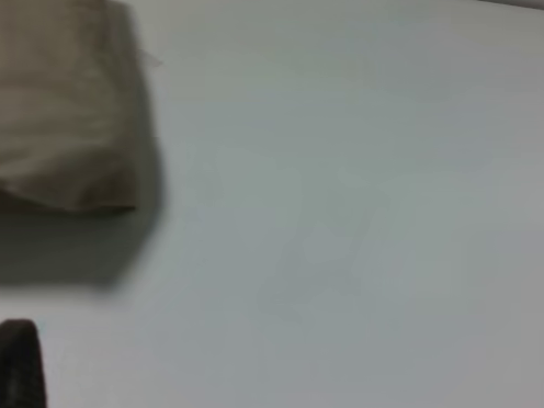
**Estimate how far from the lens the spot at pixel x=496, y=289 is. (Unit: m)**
It's roughly 0.457 metres from the lens.

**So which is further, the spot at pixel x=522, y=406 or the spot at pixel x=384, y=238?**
I'd go with the spot at pixel x=384, y=238.

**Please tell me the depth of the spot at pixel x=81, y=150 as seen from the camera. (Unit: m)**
0.411 metres from the camera.

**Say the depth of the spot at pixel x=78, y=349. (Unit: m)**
Its depth is about 0.392 metres.

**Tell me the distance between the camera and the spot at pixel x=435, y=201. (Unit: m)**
Depth: 0.500 metres.

